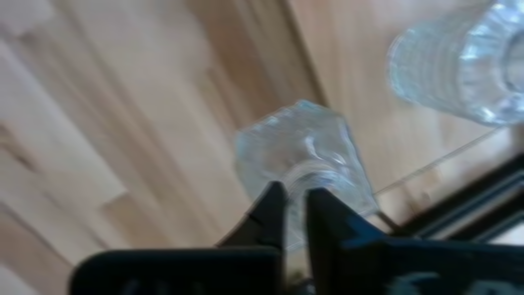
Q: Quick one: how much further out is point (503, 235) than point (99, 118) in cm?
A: 10 centimeters
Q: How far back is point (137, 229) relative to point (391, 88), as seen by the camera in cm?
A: 4 centimeters
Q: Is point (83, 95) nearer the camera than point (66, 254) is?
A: yes
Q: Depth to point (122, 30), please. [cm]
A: 21 centimeters
